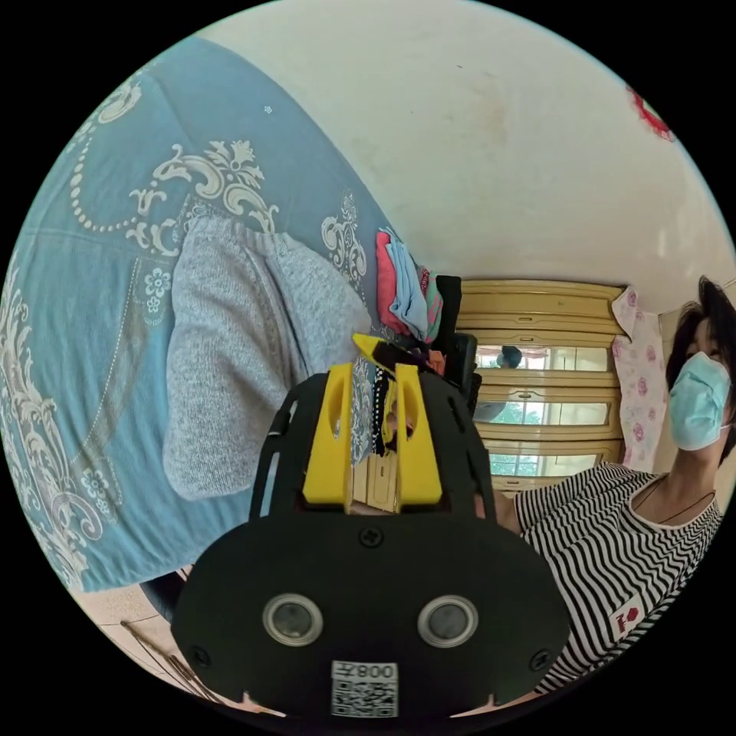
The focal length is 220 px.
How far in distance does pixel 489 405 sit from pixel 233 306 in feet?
7.623

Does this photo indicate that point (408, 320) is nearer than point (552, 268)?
Yes

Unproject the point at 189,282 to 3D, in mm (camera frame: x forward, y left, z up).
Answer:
(219, 252, 129)

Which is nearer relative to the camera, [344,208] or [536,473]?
[344,208]

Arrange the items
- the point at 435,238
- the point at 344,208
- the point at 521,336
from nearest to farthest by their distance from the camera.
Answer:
the point at 344,208 < the point at 435,238 < the point at 521,336

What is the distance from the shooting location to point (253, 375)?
10.51 inches

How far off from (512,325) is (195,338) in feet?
7.689

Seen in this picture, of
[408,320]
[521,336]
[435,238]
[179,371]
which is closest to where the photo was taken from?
[179,371]

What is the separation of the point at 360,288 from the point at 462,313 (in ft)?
4.960

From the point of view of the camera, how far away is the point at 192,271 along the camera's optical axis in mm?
221

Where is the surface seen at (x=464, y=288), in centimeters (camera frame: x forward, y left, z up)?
(206.4, -101.0, 92.4)

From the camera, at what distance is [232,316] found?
24.1 centimetres

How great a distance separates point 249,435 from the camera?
9.42 inches

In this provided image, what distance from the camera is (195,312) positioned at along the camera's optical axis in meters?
0.219

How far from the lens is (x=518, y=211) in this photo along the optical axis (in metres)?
0.938

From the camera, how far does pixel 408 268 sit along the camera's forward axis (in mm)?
1090

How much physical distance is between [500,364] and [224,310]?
2.299 meters

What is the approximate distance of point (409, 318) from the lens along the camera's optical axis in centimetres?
110.1

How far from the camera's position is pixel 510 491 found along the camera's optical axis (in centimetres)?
184.4

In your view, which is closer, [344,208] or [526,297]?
[344,208]

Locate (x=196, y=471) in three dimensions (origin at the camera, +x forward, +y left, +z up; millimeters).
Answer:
(177, 192, -106)

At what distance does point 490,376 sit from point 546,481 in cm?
133.4

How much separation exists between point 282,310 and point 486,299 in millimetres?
2195
